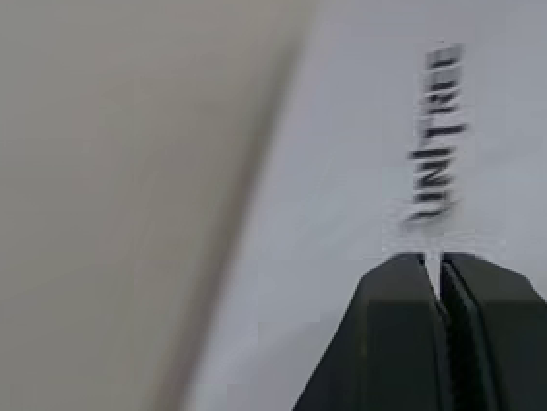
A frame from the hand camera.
Looking through the camera, the spot at (423, 375) is about 7 centimeters away.
In camera coordinates, the spot at (546, 231) has a depth of 11 centimeters.
The camera's distance to the spot at (449, 260) is greater than its distance to the spot at (334, 406) by 2 centimeters.
